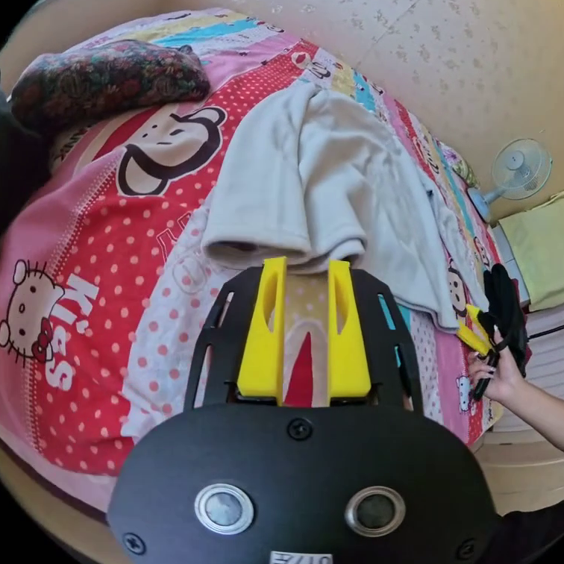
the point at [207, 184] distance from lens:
10.0 in
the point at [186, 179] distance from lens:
9.6 in
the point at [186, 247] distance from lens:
8.8 in
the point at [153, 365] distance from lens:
6.8 in
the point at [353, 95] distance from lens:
26.0 in
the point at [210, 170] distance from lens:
10.3 in
